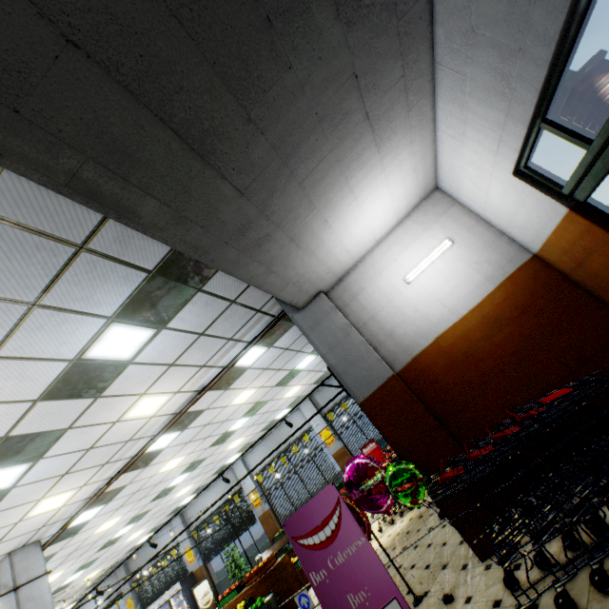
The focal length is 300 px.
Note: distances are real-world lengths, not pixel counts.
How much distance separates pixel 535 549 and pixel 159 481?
37.5 feet

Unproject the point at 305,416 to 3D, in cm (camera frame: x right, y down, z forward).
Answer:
(7, 563, 1533)

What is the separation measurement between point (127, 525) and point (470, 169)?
16.7 metres

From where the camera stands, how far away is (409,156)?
3914 millimetres

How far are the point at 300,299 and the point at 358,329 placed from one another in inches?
42.6

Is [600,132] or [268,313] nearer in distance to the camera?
[600,132]

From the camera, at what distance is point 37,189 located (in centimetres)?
268

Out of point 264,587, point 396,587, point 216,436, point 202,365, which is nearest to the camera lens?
point 396,587

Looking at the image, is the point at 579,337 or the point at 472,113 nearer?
the point at 472,113

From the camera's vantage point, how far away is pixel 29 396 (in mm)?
4340

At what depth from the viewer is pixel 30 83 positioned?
1.52 m

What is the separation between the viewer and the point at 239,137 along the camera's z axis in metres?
2.37

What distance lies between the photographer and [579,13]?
74.3 inches

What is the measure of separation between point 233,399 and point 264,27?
351 inches

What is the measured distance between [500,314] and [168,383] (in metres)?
6.13

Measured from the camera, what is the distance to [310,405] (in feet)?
50.3

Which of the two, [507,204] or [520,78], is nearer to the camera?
[520,78]

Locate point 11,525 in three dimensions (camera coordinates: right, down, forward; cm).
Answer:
(-645, 488, 671)

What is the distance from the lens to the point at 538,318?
13.4 ft

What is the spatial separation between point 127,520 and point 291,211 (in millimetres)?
14478

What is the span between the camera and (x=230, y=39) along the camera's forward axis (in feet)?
6.18

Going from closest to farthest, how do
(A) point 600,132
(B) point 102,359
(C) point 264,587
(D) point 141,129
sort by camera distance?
(D) point 141,129
(A) point 600,132
(B) point 102,359
(C) point 264,587

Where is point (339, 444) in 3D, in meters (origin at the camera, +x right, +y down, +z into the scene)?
(1.64, 6.63, 14.38)
